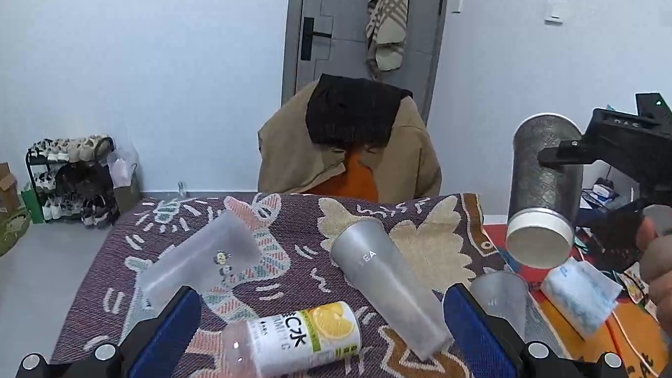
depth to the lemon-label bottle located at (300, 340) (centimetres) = 26.3
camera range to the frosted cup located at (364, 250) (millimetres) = 371
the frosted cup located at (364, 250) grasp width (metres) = 0.062
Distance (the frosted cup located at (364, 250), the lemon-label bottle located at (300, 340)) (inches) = 5.8
